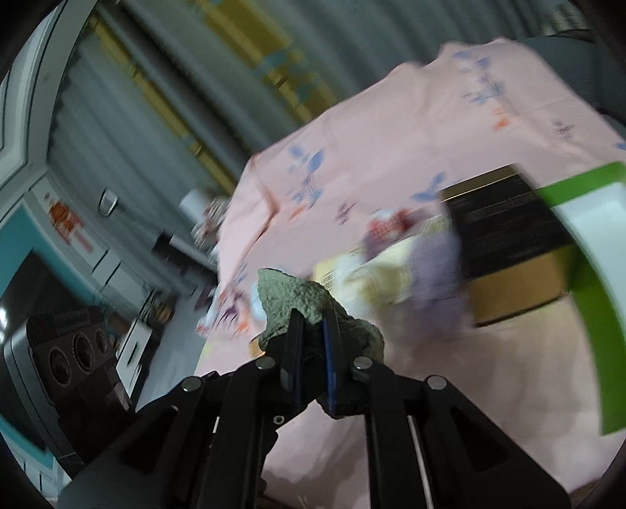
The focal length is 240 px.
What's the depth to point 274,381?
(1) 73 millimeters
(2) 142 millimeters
1
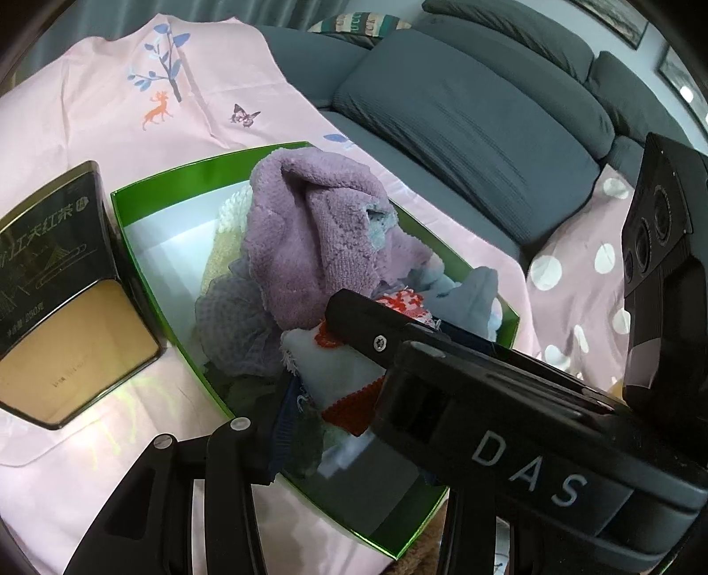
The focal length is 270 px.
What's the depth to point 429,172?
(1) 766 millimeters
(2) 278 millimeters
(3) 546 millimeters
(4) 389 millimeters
3
